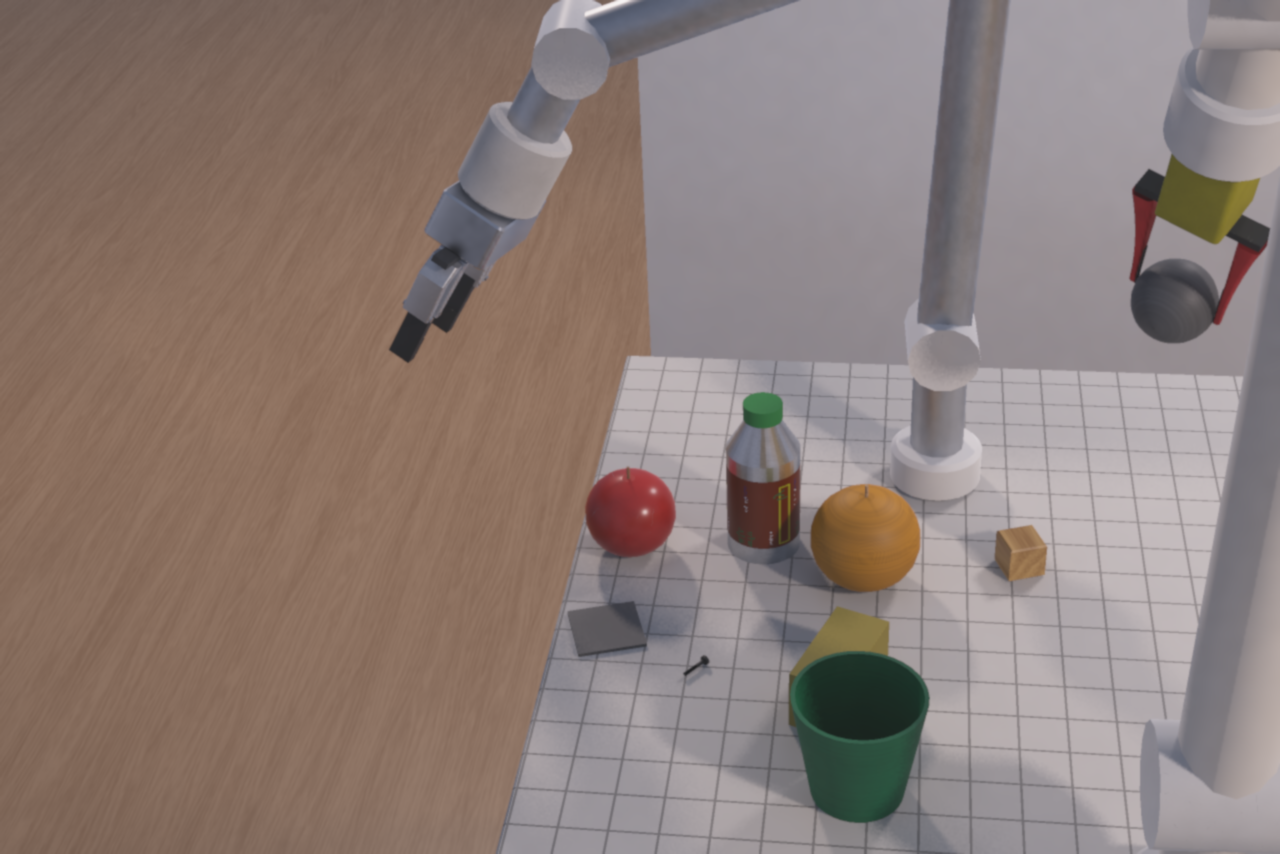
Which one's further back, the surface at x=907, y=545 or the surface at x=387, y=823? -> surface at x=387, y=823
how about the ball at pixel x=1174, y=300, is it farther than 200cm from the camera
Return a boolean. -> false
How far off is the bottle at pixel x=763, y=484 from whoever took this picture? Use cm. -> 142
